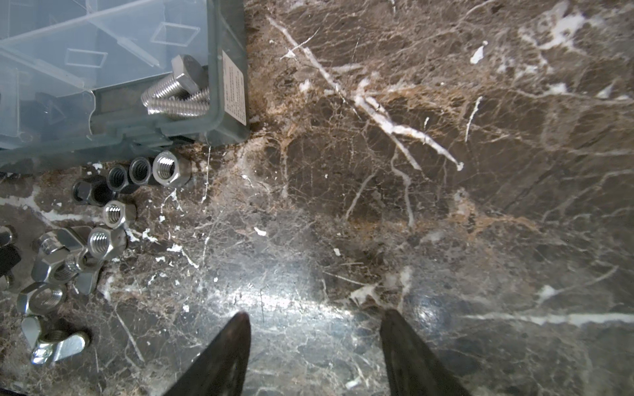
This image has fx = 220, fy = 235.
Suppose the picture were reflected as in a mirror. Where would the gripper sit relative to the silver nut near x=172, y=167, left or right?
Left
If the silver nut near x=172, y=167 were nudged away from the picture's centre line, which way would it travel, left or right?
Left
